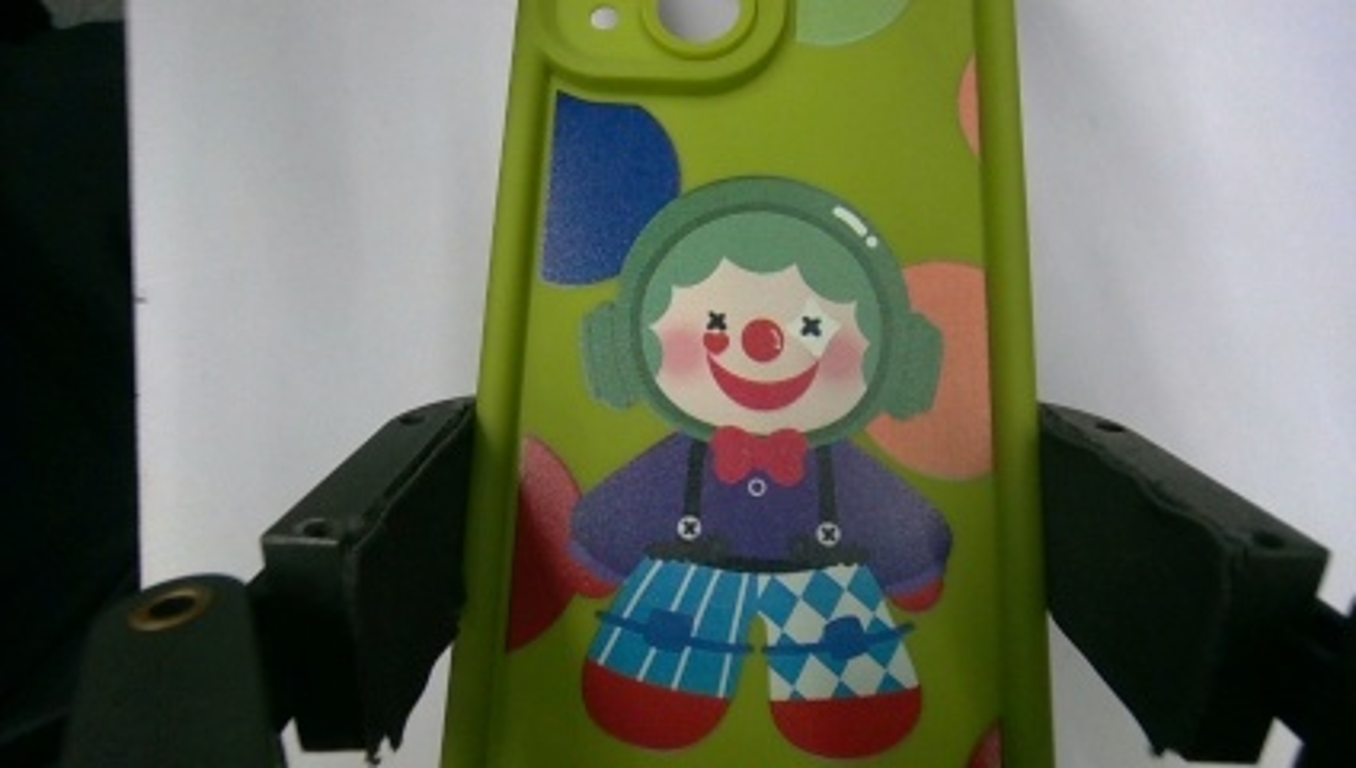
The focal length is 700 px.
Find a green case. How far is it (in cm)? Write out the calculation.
Pixel: (756, 529)
Opposite edges: (481, 384), (1031, 384)
Size in pixels = 1031 - 481 = 550 px
Physical size ≈ 6.6 cm
Depth = focal length · physical size / size in pixels = 700 · 6.6 / 550 = 8.4 cm
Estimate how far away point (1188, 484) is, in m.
0.066
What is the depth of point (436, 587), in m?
0.074
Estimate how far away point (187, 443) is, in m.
0.164
